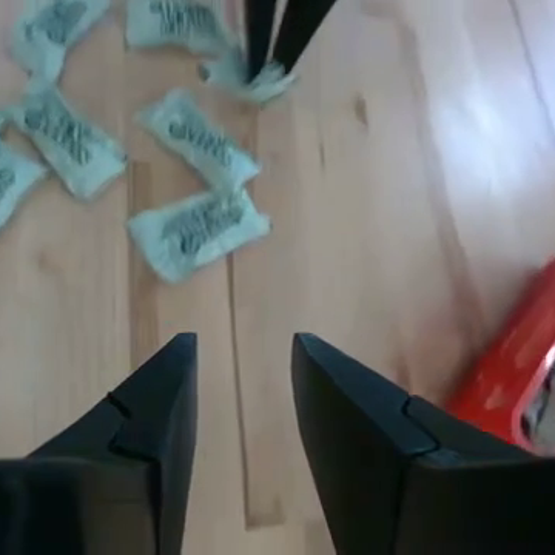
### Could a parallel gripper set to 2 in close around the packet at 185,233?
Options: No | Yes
Yes

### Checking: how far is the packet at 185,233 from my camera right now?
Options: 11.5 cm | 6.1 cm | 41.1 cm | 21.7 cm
21.7 cm

